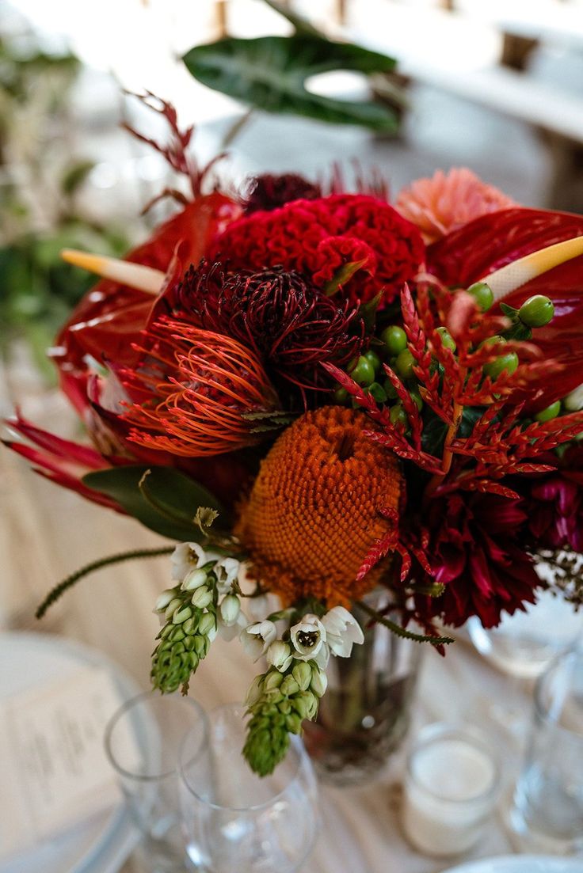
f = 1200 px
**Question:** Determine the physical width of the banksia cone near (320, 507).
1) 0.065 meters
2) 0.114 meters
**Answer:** 1)

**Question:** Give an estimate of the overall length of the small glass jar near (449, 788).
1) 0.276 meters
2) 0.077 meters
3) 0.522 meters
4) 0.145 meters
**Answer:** 2)

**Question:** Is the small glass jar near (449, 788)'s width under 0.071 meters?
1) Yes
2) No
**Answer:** 1)

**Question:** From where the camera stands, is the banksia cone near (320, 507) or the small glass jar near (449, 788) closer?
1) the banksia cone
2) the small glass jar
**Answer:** 1)

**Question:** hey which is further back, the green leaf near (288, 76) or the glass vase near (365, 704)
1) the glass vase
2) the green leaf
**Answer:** 2)

